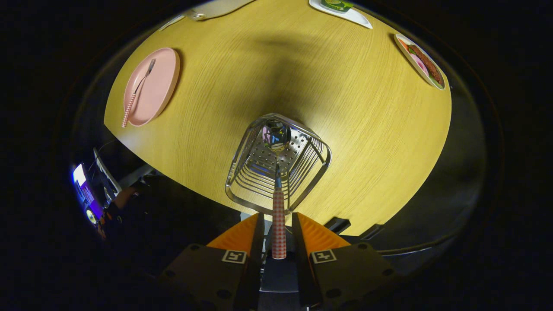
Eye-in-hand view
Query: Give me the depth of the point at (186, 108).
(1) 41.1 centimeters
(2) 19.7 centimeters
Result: 2
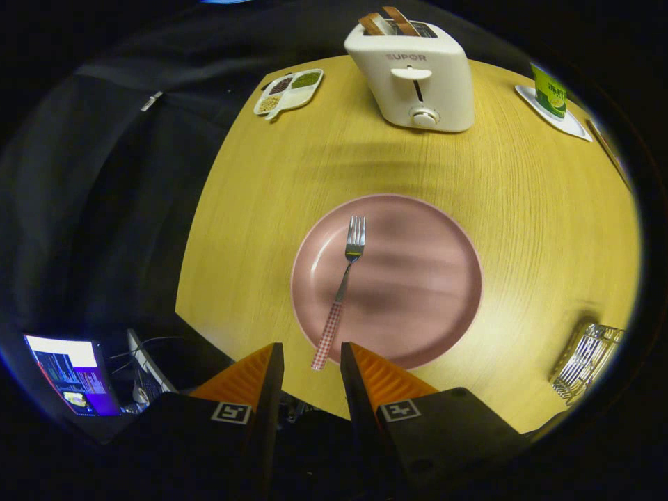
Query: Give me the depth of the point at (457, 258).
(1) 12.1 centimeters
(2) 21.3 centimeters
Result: 2
